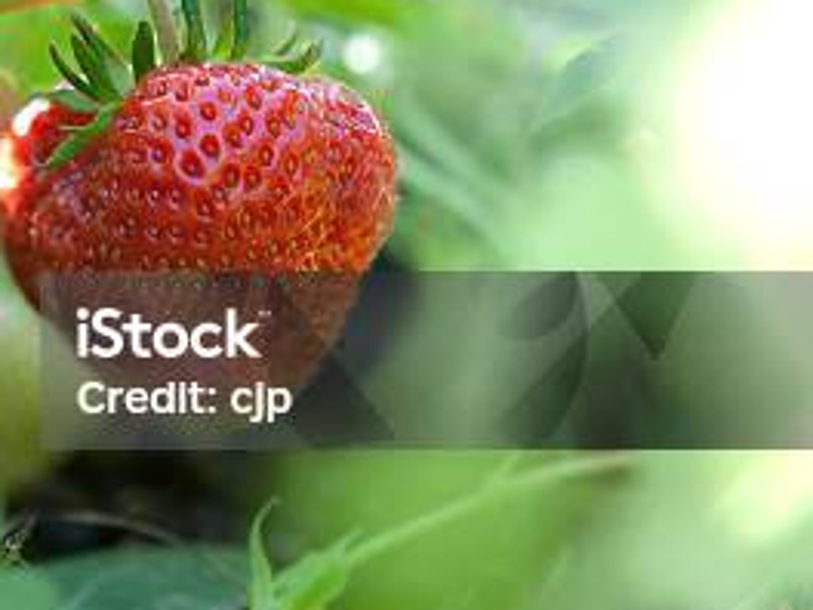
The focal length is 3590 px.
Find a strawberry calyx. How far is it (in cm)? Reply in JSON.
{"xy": [140, 56], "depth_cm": 37.5}
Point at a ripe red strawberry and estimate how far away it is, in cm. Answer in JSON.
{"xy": [192, 167], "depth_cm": 36.0}
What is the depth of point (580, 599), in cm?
37.2
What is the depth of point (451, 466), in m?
0.41
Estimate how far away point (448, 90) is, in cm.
56.8
